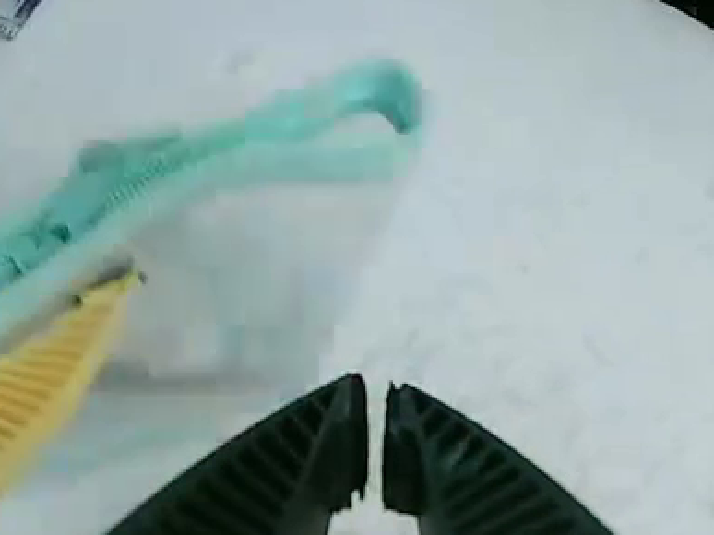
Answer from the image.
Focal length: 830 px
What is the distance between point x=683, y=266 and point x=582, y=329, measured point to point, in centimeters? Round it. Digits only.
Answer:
7
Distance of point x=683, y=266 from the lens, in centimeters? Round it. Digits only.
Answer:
41
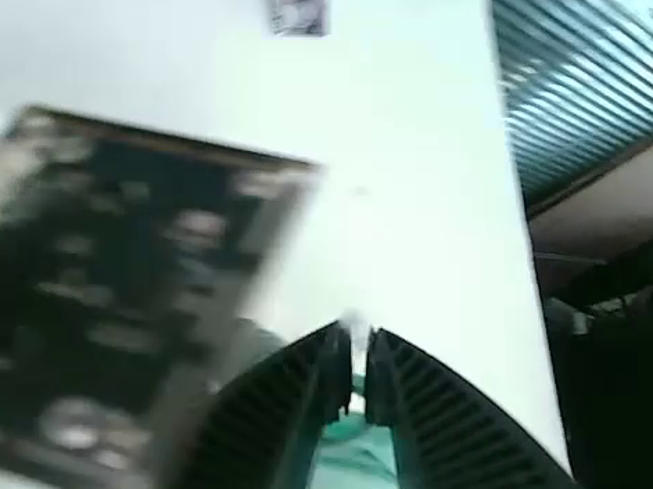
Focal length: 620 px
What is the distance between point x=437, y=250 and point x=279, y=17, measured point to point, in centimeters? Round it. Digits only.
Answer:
21
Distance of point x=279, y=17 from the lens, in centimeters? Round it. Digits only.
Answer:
46
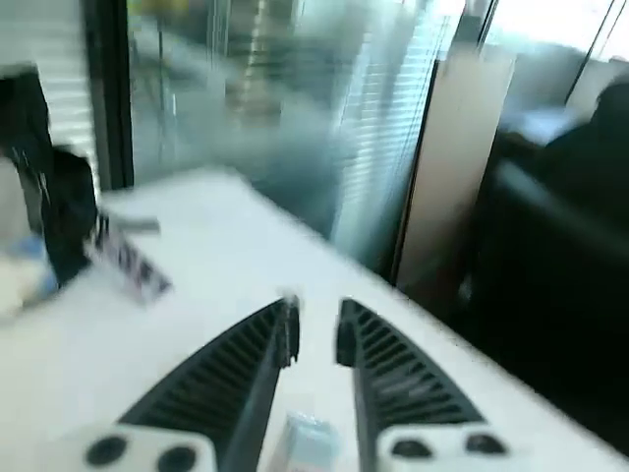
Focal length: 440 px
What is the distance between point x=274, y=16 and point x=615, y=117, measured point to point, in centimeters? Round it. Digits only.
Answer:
56
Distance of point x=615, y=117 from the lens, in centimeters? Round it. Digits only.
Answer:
63
